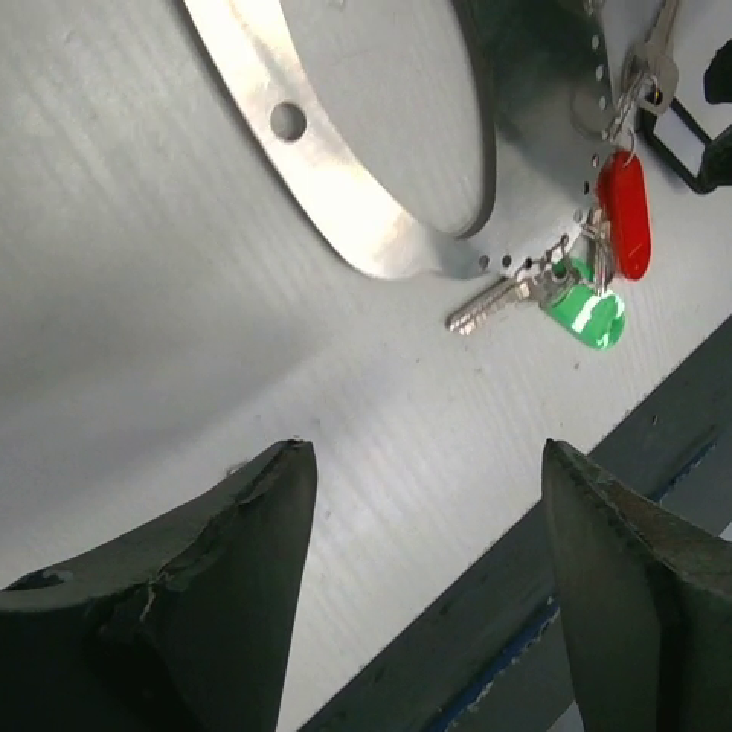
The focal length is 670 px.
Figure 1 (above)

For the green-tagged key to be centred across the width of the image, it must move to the left.
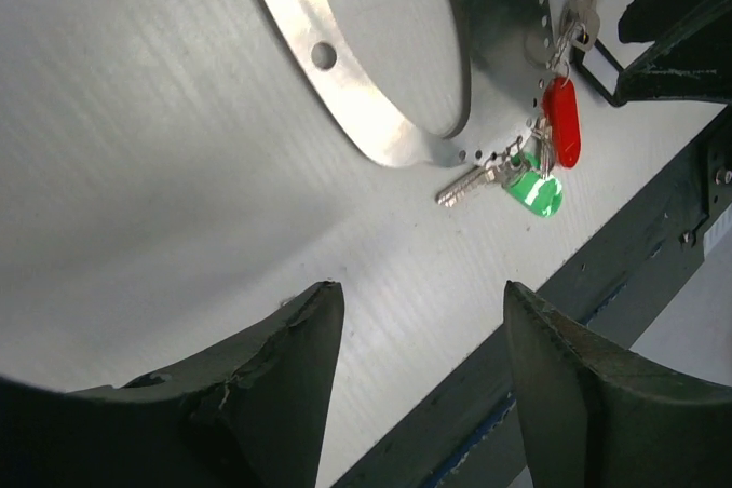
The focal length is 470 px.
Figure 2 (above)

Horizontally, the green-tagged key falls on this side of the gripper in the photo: right
